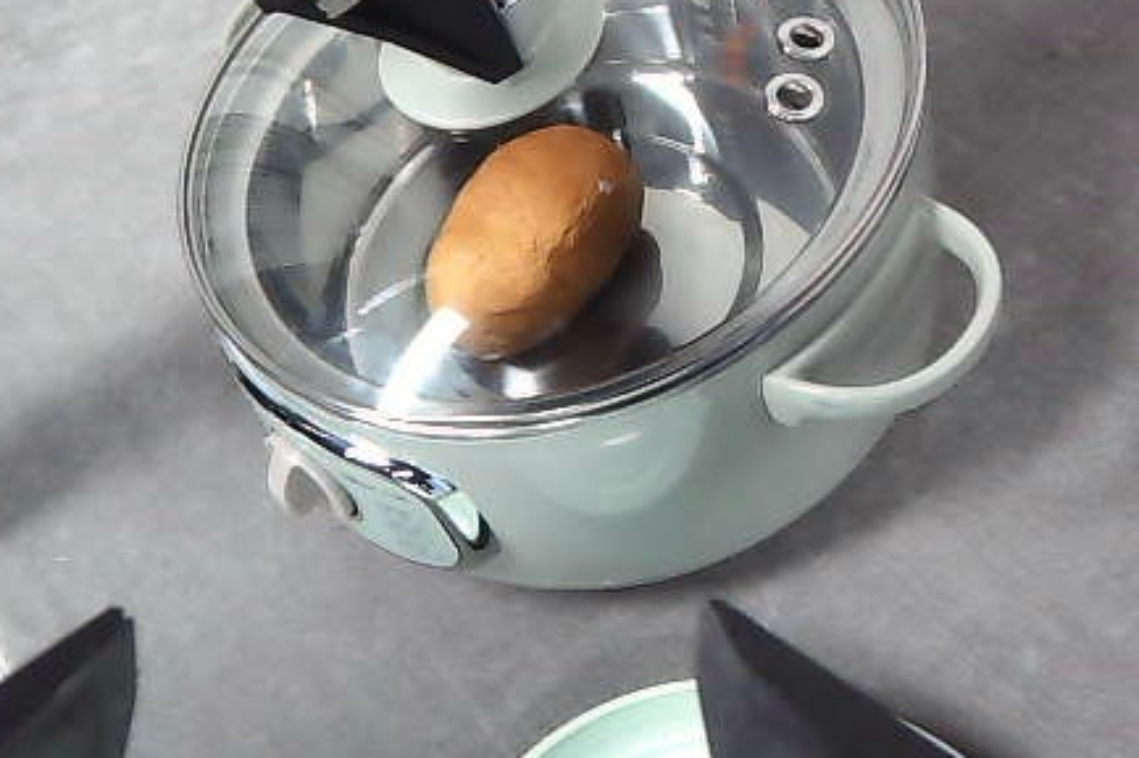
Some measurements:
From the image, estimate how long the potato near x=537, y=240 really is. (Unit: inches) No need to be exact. 3 inches
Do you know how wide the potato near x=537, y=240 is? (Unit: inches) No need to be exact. 2 inches
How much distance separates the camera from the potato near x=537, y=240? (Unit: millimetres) 402 millimetres
